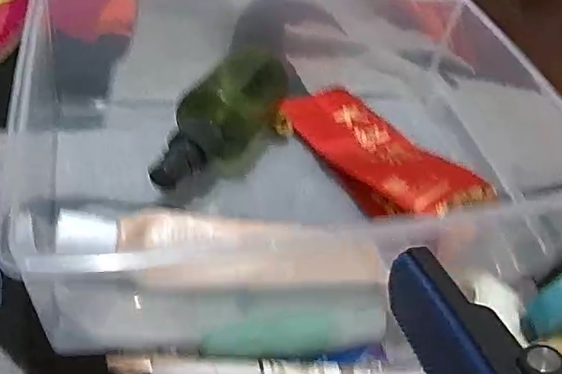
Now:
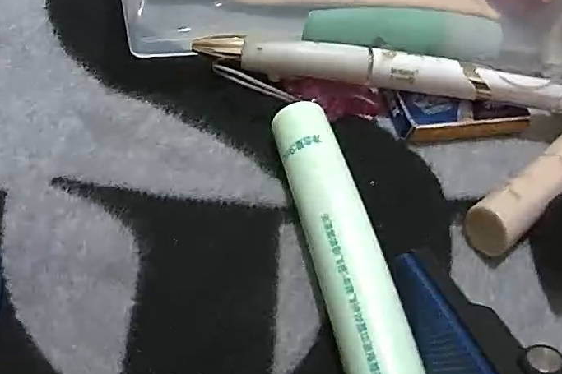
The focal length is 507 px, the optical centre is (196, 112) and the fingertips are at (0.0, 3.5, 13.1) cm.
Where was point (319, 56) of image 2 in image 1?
out of view
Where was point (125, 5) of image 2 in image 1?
[42, 318]
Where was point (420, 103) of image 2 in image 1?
out of view
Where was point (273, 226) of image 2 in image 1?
out of view
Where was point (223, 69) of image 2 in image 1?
out of view
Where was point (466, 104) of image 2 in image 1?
out of view
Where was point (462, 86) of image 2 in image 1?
out of view
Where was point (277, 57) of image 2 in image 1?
out of view
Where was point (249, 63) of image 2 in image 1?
out of view
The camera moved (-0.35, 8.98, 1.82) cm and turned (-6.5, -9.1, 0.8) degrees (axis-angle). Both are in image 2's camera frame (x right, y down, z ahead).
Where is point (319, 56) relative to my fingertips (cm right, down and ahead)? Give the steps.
Match in image 1: out of view, so can't triangulate
Depth ~ 14.6 cm
Right of the camera = (x - centre x) * depth / focal length = (319 - 196) * 14.6 / 507 = 3.5 cm
Down from the camera = (y - centre y) * depth / focal length = (56 - 112) * 14.6 / 507 = -1.6 cm
From the fingertips = (right, down, depth) - fingertips = (3.5, -1.6, 14.6) - (0.0, 3.5, 13.1) = (3.5, -5.1, 1.5) cm
Between the fingers? no
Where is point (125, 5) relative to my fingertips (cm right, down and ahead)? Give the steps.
Match in image 1: (42, 318)
Lens distortion: too large to triangulate
Depth ~ 15.6 cm
Right of the camera = (x - centre x) * depth / focal length = (125 - 196) * 15.6 / 507 = -2.2 cm
Down from the camera = (y - centre y) * depth / focal length = (5 - 112) * 15.6 / 507 = -3.3 cm
From the fingertips = (right, down, depth) - fingertips = (-2.2, -3.3, 15.6) - (0.0, 3.5, 13.1) = (-2.2, -6.8, 2.5) cm
Between the fingers? no
